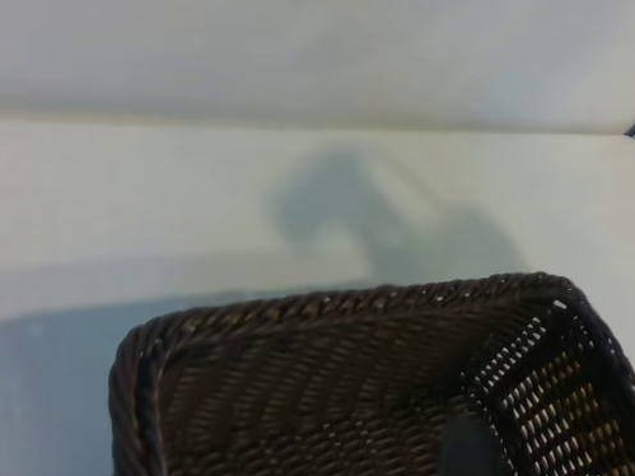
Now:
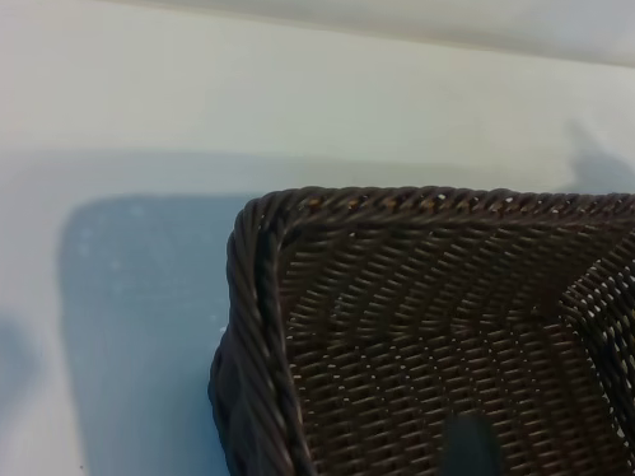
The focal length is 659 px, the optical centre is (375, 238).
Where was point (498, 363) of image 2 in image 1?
[404, 441]
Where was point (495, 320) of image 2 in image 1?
[399, 399]
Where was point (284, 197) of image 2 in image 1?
[167, 322]
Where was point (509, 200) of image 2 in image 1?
[394, 294]
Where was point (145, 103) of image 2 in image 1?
[42, 219]
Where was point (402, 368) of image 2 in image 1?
[309, 458]
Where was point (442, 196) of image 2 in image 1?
[327, 299]
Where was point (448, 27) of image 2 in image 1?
[348, 113]
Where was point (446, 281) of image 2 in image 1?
[342, 373]
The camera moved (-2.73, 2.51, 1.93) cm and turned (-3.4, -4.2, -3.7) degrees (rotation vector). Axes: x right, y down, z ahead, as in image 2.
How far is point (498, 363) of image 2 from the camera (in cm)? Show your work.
In image 1: (404, 441)
Lens distortion: small
With the camera's turn undone = (404, 441) rotated by (3.4, 4.2, 3.7) degrees = (440, 403)
Parallax in x = 440 − 498 = -58 px
Pixels from centre = 440 − 375 = 65 px
Depth = (focal length × move right − pixels from centre × move ahead) ÷ parallax = (659 × (-2.73) − 65 × 1.93) ÷ (-58) = (-1799.07 − 125.45) ÷ (-58) = -1924.52 ÷ (-58) = 33.2 cm
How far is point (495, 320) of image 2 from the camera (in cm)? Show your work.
In image 1: (399, 399)
Lens distortion: small
With the camera's turn undone = (399, 399) rotated by (3.4, 4.2, 3.7) degrees = (438, 362)
Parallax in x = 438 − 495 = -57 px
Pixels from centre = 438 − 375 = 63 px
Depth = (focal length × move right − pixels from centre × move ahead) ÷ parallax = (659 × (-2.73) − 63 × 1.93) ÷ (-57) = (-1799.07 − 121.59) ÷ (-57) = -1920.66 ÷ (-57) = 33.7 cm
